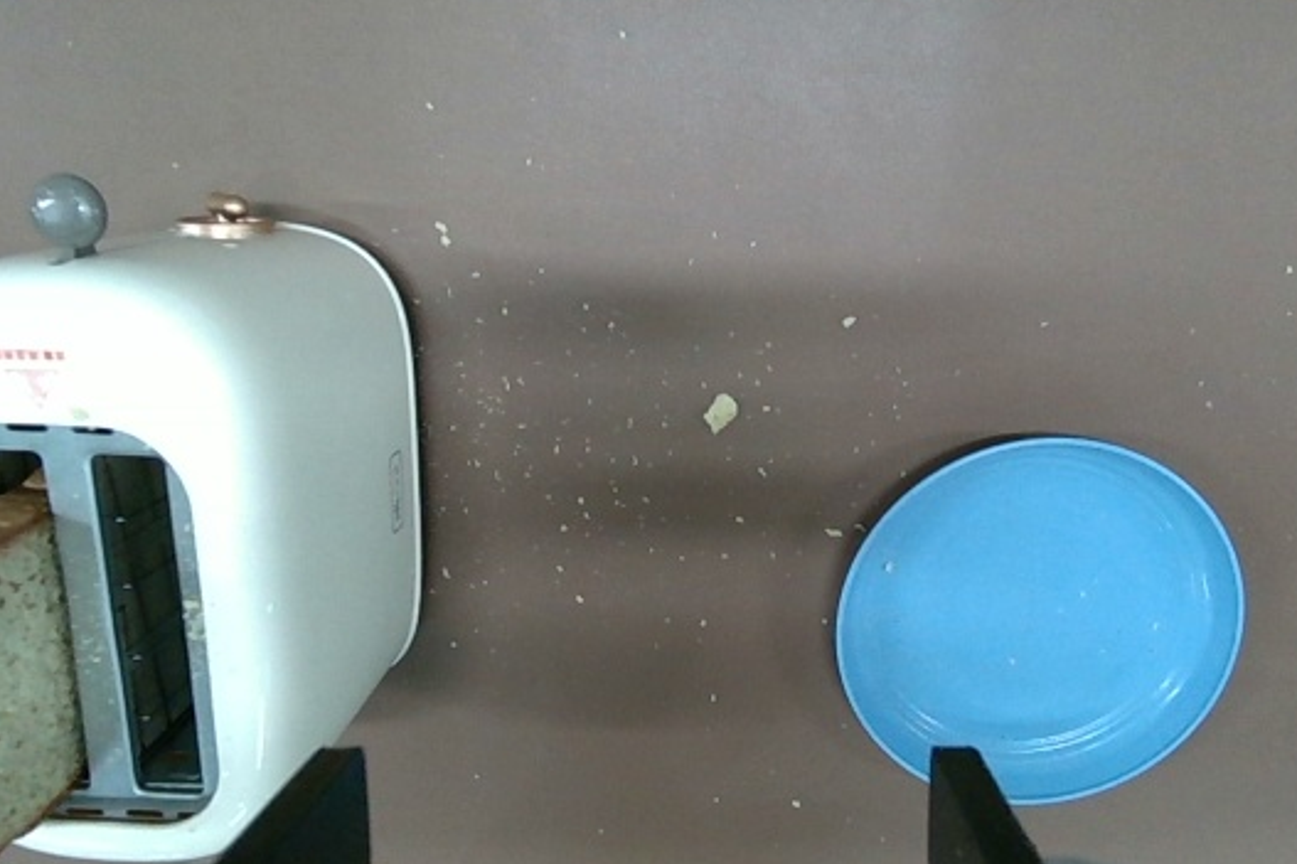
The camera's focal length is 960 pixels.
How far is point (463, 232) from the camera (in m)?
0.444
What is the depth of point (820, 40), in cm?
41.9
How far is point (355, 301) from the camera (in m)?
0.400
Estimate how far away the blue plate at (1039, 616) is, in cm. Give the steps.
Real size ≈ 19.3 cm
Edges: (852, 566), (1232, 669)
Size in pixels = √((1232 − 852)² + (669 − 566)²) = 394 px
Distance from the camera = focal length × real size ÷ size in pixels = 960 × 19.3 ÷ 394 = 47.0 cm
